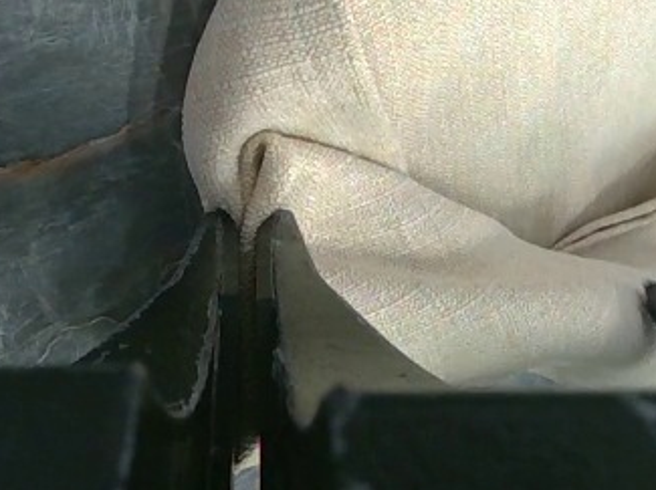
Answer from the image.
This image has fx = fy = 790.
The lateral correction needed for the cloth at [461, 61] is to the right.
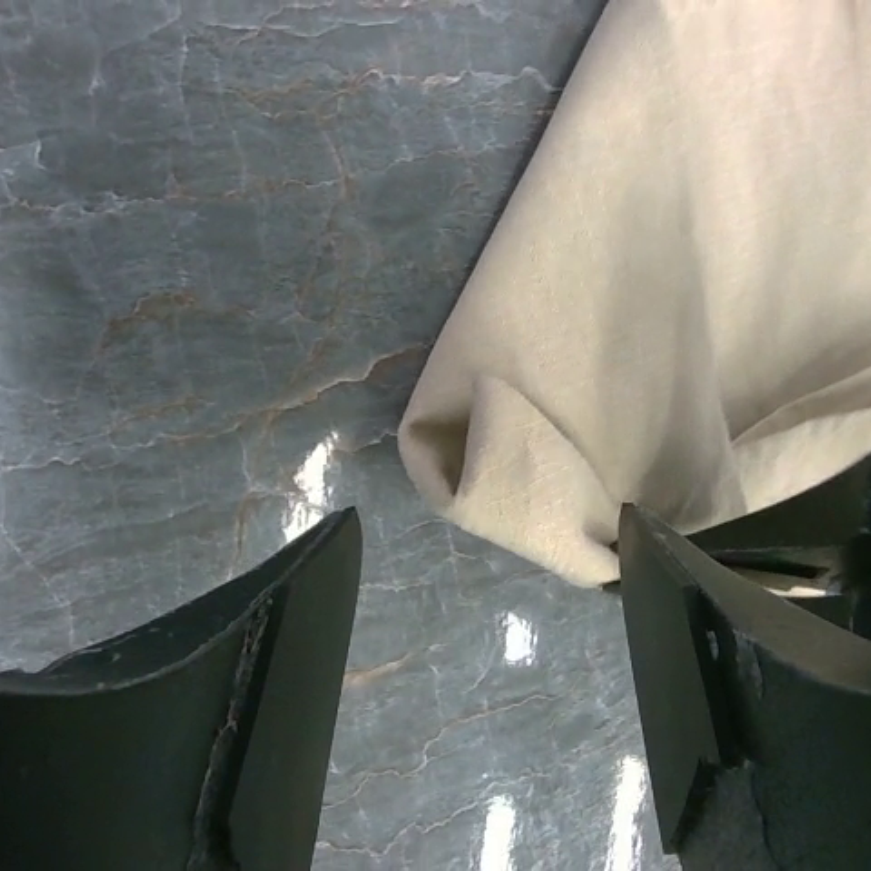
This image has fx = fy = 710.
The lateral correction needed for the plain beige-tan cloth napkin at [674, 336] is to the right.
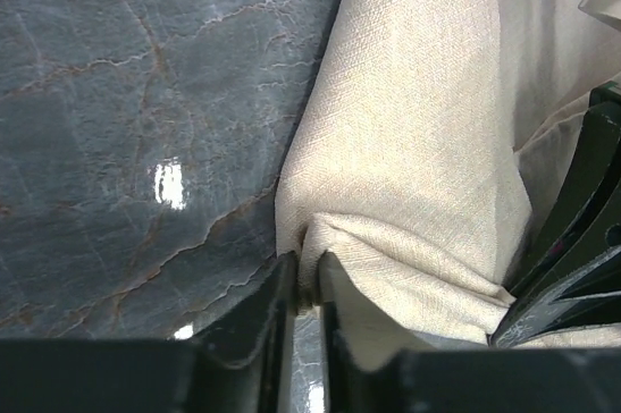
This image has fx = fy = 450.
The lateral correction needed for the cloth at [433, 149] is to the right.
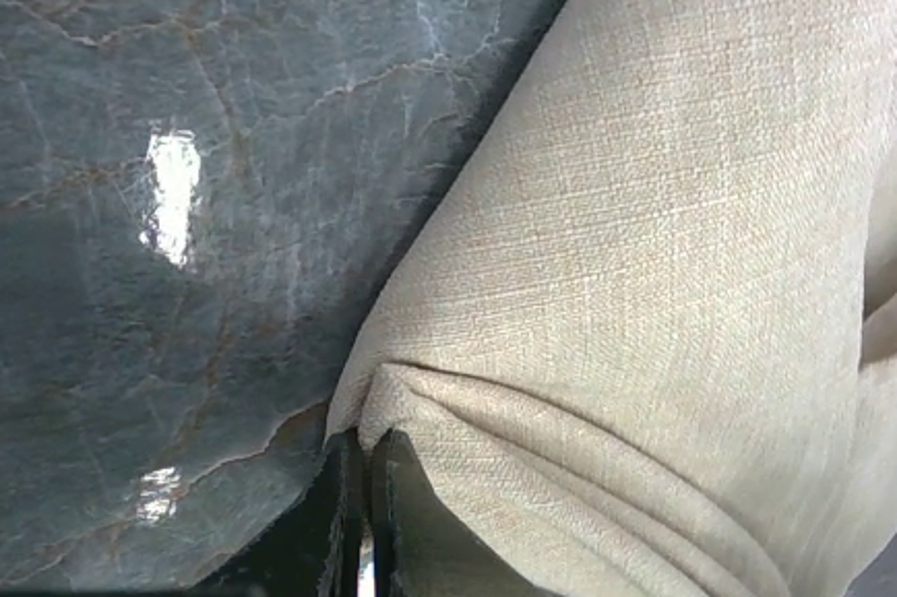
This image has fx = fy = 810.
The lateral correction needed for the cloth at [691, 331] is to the right.
